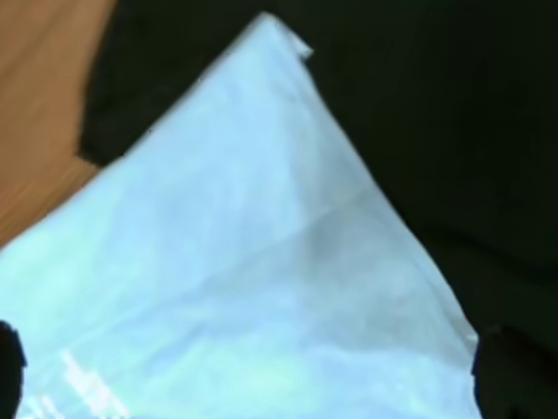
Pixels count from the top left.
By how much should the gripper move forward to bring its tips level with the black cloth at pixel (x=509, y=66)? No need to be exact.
0.21 m
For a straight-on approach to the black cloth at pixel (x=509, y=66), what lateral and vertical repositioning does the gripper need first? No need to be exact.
0.14 m to the right, then 0.00 m up
